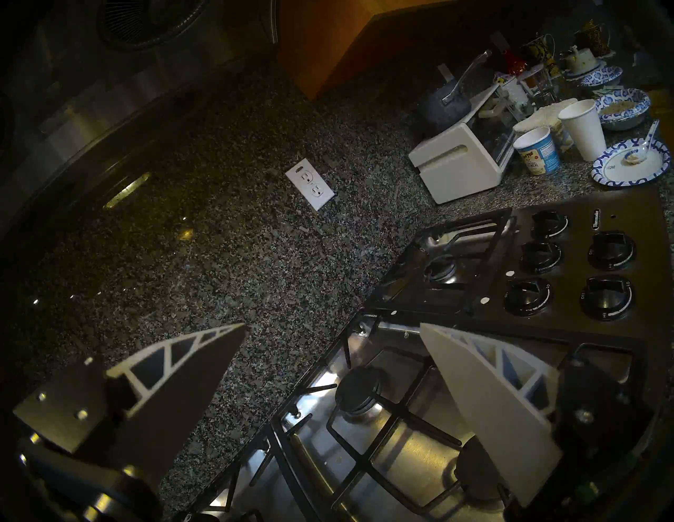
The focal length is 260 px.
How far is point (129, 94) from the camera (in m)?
0.369
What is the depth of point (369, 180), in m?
0.681
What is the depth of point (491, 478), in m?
0.182
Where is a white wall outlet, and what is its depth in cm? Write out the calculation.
Position in the image: (303, 174)
Endpoints: (295, 165), (326, 202)
Span in pixels = √((326 − 295)² + (202 − 165)²) = 48 px
Actual span ≈ 11.1 cm
Distance = focal length × actual span / span in pixels = 260 × 11.1 / 48 = 60.1 cm
